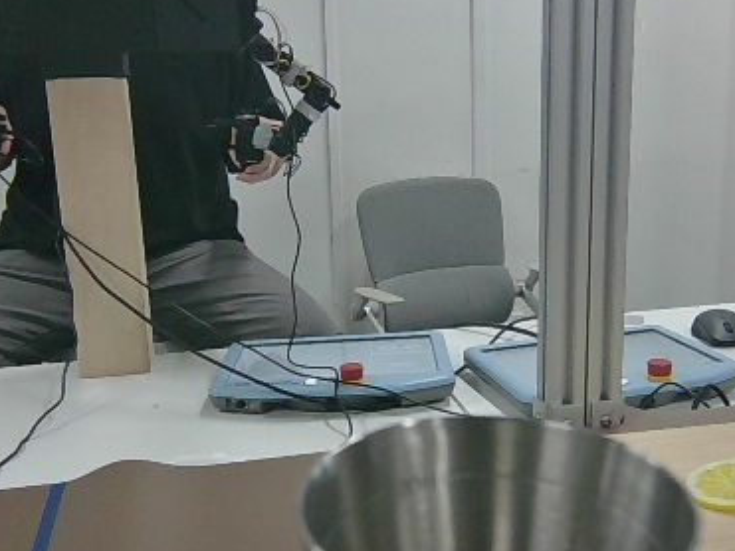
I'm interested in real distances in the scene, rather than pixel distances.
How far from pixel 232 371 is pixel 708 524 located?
0.677 metres

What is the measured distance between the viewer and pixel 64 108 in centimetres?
119.6

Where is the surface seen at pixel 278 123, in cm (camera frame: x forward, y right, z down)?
(133.1, -12.7, -21.6)

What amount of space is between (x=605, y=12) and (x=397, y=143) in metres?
1.975

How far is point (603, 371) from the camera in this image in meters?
0.705

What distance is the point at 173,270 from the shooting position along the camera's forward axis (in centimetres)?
155.0

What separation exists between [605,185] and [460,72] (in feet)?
6.575

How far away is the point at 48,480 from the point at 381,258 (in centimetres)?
153.1

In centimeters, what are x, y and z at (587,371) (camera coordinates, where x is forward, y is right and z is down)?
(70.1, 16.9, 7.4)

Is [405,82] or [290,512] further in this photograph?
[405,82]

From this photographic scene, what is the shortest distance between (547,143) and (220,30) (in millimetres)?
659

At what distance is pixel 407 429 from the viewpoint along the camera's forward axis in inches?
12.22

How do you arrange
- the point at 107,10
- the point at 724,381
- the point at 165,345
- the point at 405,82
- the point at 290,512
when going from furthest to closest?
the point at 405,82 → the point at 165,345 → the point at 107,10 → the point at 724,381 → the point at 290,512

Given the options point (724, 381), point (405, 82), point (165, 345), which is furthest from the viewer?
point (405, 82)

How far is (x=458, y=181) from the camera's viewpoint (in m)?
2.498

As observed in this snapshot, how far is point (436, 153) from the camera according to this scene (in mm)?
2641

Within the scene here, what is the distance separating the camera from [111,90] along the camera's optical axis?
1.205 meters

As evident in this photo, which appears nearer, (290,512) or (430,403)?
(290,512)

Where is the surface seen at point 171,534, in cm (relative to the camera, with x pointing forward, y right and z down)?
(58.6, -12.4, 16.4)

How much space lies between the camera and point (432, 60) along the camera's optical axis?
2.591 m

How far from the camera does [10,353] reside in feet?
4.658

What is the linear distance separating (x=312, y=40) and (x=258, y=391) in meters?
1.608

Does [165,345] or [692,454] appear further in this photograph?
[165,345]
